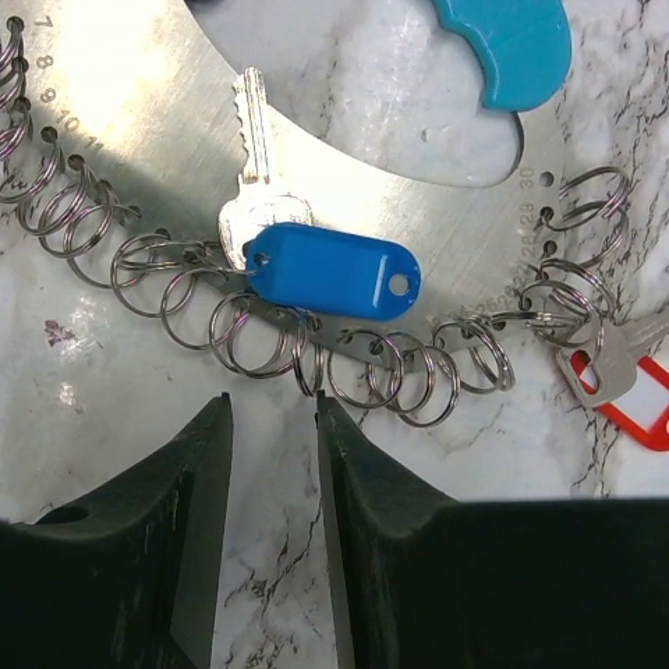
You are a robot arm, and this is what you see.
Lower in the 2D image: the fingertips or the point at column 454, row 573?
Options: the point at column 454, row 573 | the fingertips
the point at column 454, row 573
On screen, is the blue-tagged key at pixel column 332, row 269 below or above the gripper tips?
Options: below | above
above
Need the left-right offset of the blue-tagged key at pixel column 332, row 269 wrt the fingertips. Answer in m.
0.016 m right.
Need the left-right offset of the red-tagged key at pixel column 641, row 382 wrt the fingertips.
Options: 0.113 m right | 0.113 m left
0.113 m right
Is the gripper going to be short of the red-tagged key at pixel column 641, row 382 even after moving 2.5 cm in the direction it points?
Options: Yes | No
No
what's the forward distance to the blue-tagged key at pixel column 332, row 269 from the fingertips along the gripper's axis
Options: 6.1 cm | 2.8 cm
2.8 cm
